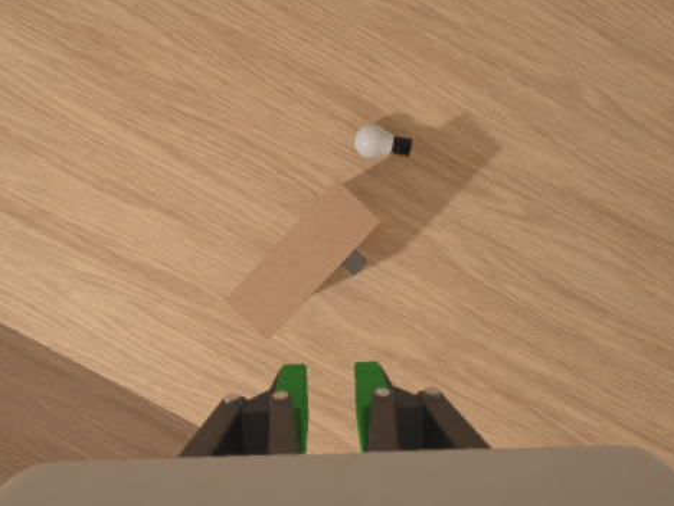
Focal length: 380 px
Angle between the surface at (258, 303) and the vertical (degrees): 90 deg
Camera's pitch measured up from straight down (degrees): 6 deg
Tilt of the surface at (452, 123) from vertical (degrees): 90 deg
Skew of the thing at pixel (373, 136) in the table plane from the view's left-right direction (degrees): 9 deg
